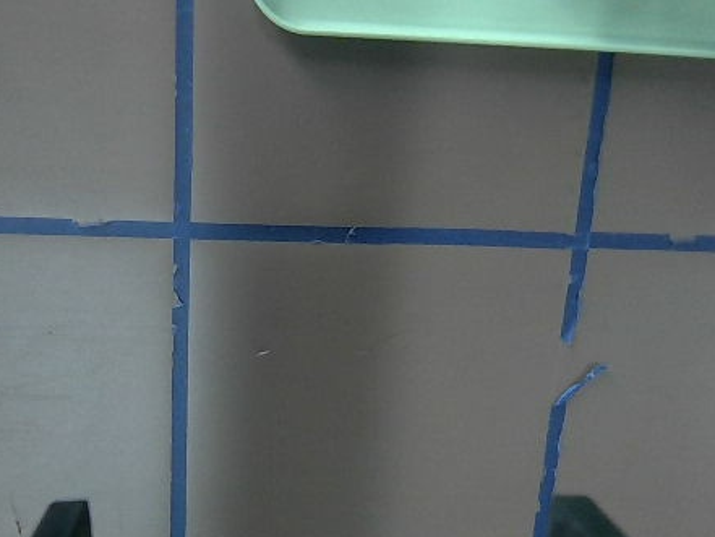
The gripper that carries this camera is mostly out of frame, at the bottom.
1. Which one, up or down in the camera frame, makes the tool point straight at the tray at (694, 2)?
up
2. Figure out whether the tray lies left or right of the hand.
right
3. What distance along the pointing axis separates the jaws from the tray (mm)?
311
